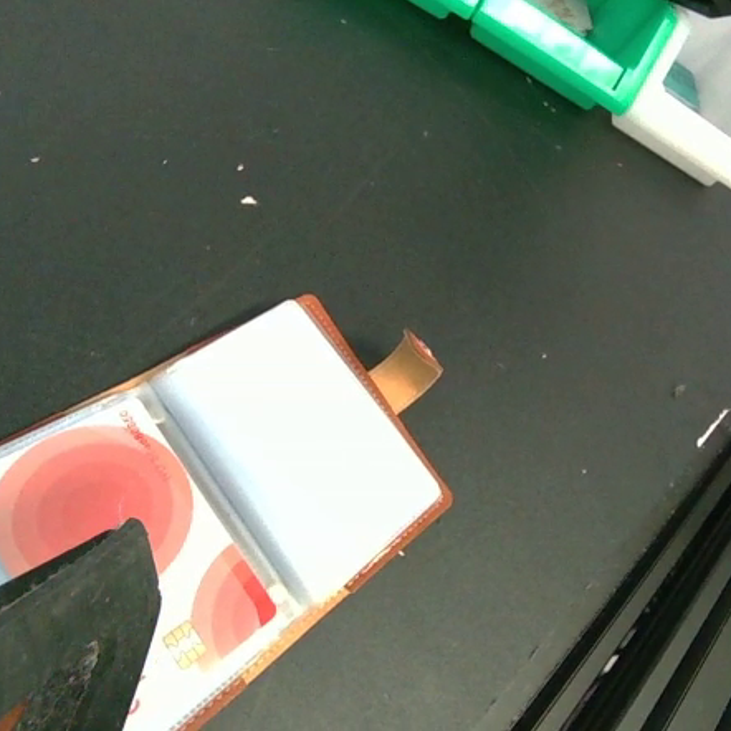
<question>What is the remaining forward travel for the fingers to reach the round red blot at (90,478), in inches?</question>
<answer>3.3 in in the pointing direction.</answer>
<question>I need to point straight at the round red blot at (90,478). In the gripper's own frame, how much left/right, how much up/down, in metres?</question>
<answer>Move the gripper 0.110 m to the left and 0.050 m down.</answer>
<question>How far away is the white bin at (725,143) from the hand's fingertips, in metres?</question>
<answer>0.436 m from the fingertips.</answer>
